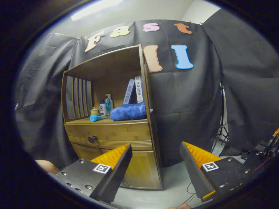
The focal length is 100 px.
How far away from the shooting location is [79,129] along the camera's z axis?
0.425m

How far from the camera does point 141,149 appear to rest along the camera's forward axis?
0.366 m

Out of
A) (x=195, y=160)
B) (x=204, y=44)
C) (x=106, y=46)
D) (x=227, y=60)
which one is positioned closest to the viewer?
(x=195, y=160)

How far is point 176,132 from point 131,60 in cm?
70.3

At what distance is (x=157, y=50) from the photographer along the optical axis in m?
0.711

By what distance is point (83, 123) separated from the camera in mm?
435

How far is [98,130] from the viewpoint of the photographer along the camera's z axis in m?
0.397

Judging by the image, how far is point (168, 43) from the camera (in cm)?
68.9

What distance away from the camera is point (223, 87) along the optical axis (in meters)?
0.631

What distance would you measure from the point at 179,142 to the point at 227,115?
0.574 m

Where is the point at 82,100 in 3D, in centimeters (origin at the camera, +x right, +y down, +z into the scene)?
(-47.1, -4.1, 68.2)

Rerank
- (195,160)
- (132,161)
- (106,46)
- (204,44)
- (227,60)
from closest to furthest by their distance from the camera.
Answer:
(195,160), (132,161), (227,60), (204,44), (106,46)

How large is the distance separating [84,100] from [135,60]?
1.789 feet

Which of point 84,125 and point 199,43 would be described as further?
point 199,43

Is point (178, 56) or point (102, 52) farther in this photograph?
point (102, 52)

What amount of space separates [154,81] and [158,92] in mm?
111

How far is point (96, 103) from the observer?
2.718 ft

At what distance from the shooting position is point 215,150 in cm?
72.0

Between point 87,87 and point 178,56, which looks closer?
point 178,56

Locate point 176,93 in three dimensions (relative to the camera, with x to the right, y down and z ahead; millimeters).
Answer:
(287, -97, 695)

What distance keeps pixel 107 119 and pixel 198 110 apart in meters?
0.683

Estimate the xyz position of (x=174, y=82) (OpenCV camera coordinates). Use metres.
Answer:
(0.270, -0.203, 0.698)

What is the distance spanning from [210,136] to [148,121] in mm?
799
